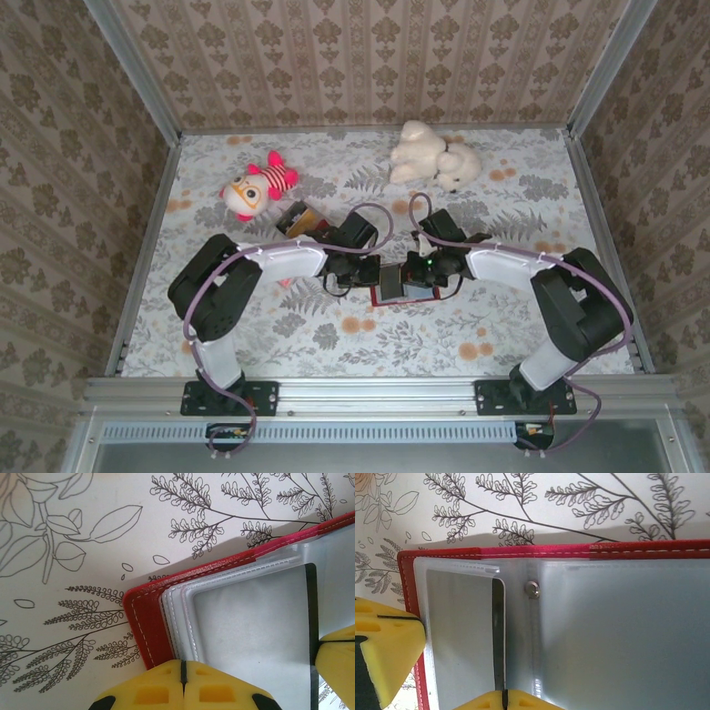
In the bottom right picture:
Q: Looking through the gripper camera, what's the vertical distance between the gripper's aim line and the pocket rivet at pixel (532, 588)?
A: 3.6 cm up
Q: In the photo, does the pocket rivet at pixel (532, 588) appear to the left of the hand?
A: No
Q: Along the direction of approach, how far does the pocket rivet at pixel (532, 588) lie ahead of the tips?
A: 2.1 cm
